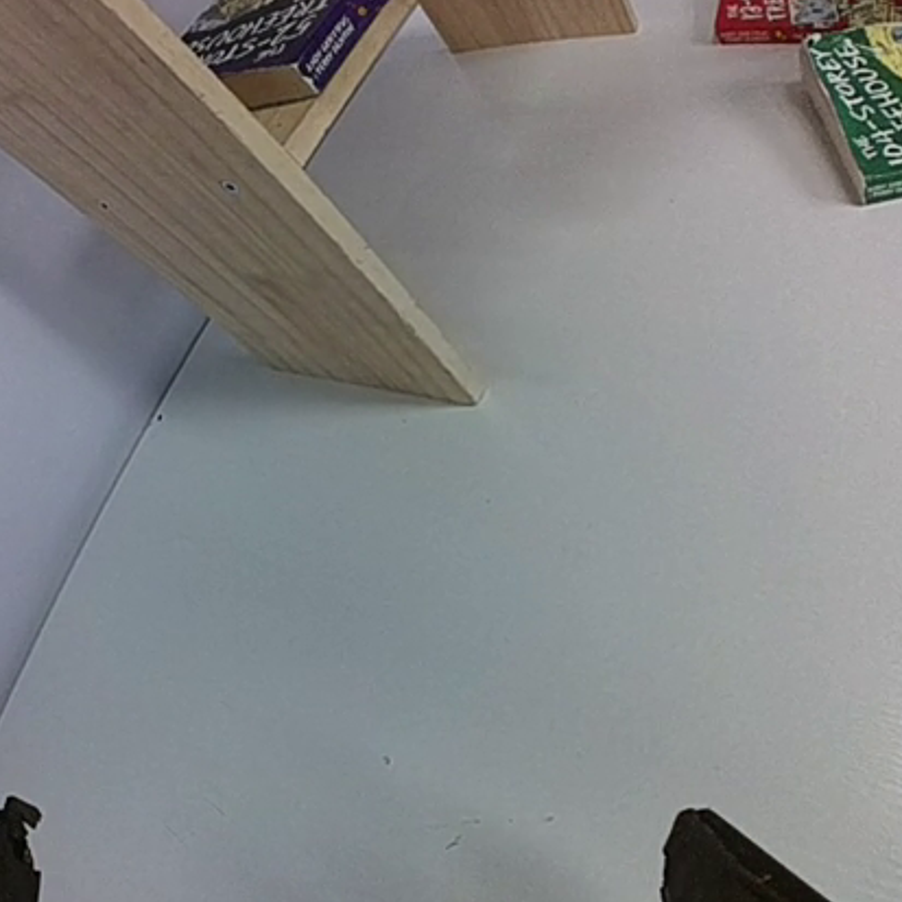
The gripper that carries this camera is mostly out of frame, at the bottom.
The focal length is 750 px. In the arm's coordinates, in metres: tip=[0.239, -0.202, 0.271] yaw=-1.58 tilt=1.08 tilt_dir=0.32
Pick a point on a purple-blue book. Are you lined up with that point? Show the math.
Purple-blue book: pixel (280, 29)
Spot straight below the gripper: (667, 858)
Offset right in the picture ≈ -0.060 m
Offset up in the picture ≈ 0.358 m
Picture right, in the arm's axes = (cos(yaw), sin(yaw)) = (cos(-1.58), sin(-1.58)) = (-0.009, -1.000)
Picture up, in the arm's axes = (-sin(yaw), cos(yaw)) = (1.000, -0.009)
Move = offset right × picture right + offset up × picture up = -0.060 × (-0.009, -1.000) + 0.358 × (1.000, -0.009) = (0.359, 0.057) m
Target = tip + move = (0.239, -0.202) + (0.359, 0.057) = (0.598, -0.145) m
Length of the move = √(0.359² + 0.057²) = 0.363 m
Lined up (within 0.02 m)? 0.363 ≥ 0.02, so no
